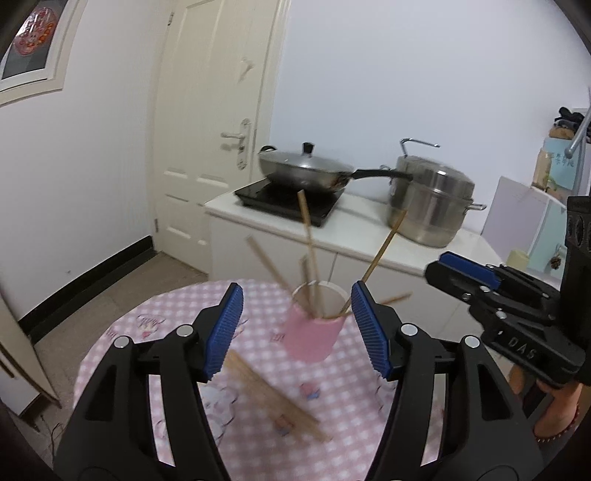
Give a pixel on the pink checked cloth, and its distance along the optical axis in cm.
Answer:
[347,418], 22.6 cm

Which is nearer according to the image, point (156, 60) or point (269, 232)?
point (269, 232)

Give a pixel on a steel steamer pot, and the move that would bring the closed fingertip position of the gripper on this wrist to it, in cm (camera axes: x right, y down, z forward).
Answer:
(428,204), offset (36.5, -10.2, 42.9)

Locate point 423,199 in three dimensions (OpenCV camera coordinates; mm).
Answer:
(351, -80, 568)

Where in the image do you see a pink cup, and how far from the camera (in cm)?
[314,339], 28.2 cm

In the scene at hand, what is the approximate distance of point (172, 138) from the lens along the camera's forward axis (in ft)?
3.904

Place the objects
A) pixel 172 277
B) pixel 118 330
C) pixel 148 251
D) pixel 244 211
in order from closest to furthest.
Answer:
pixel 118 330
pixel 244 211
pixel 172 277
pixel 148 251

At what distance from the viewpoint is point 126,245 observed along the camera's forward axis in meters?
1.362

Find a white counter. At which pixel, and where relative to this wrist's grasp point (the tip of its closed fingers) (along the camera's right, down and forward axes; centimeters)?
(362, 225), offset (19.7, -4.2, 54.3)

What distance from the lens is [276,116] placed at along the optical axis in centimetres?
95.5

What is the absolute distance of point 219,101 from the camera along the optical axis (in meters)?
1.007

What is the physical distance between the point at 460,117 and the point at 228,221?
0.979 m

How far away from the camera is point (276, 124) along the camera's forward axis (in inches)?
38.13

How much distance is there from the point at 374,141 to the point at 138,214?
1629 millimetres

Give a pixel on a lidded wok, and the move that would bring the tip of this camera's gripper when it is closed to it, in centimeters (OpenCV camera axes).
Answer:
[306,170], offset (2.4, -19.0, 47.6)

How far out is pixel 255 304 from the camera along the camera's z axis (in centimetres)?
41.2

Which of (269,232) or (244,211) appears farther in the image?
(244,211)

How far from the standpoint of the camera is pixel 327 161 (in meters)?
0.785

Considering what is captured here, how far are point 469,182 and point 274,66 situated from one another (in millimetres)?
917

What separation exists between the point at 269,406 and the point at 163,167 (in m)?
1.510

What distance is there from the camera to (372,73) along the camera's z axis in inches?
29.52

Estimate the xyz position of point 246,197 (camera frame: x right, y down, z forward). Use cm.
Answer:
(-14.5, -8.7, 63.1)
